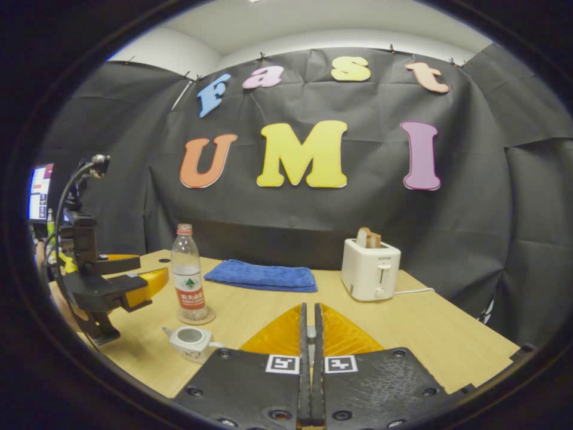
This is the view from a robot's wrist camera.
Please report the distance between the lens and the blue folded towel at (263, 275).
59.7 centimetres
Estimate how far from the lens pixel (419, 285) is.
45.9 centimetres
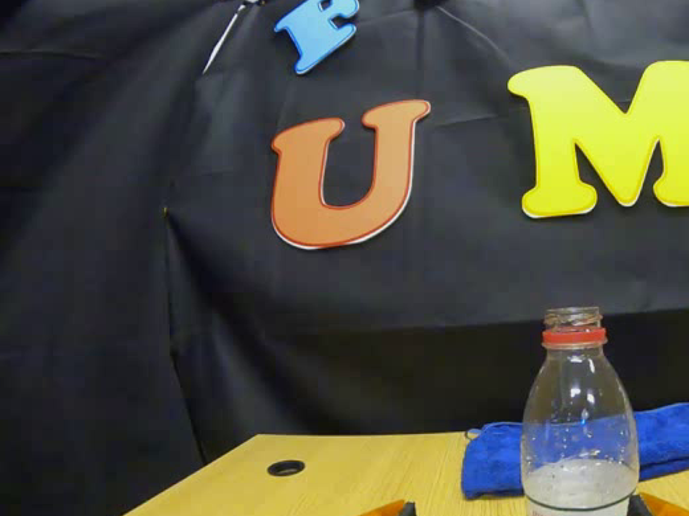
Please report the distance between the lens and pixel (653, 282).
44.1 centimetres
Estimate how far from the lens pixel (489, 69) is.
62.1 centimetres
